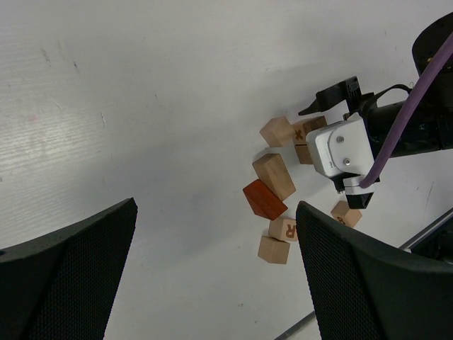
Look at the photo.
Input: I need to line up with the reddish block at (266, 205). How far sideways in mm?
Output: Right 58 millimetres
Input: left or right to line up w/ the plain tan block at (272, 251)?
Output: Right
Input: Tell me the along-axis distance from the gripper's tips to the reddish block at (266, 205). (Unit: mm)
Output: 117 millimetres
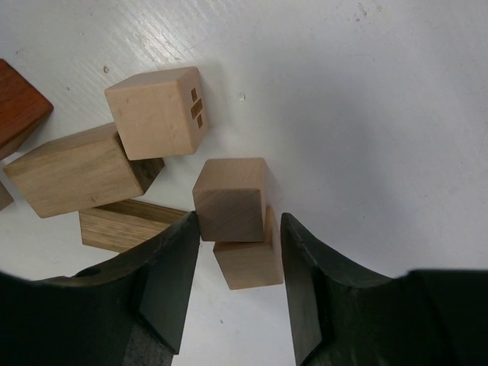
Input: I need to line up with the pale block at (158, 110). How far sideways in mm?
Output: Left 29 millimetres
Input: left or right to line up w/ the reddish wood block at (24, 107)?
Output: Left
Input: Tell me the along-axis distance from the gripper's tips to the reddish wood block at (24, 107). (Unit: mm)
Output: 35 millimetres
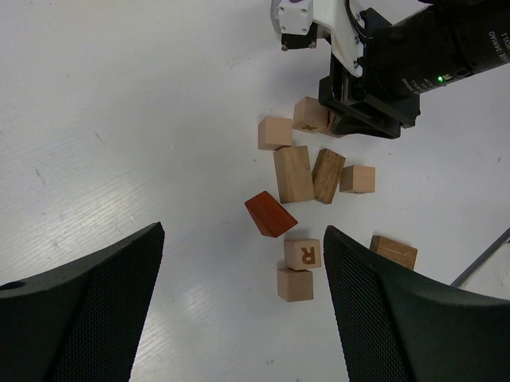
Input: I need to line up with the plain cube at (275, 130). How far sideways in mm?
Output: Right 26 millimetres
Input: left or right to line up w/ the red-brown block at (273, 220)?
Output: Right
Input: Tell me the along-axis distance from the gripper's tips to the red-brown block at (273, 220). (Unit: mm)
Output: 102 millimetres
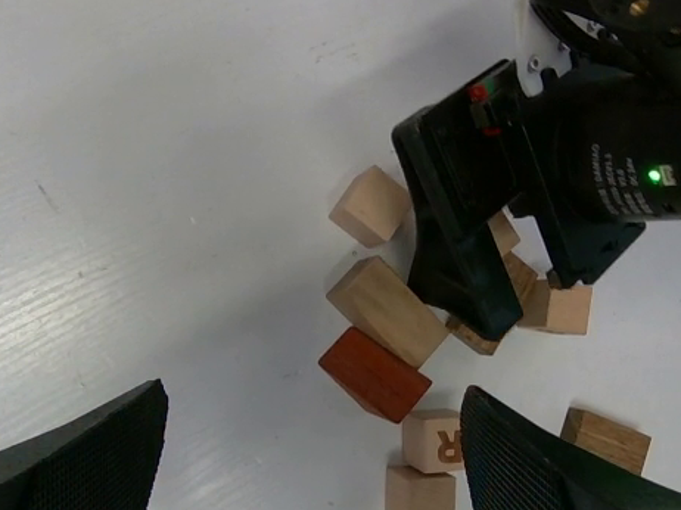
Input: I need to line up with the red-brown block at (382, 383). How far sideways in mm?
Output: Right 31 millimetres
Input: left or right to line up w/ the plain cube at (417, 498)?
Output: Right
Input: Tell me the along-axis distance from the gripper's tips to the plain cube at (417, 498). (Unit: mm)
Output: 45 millimetres
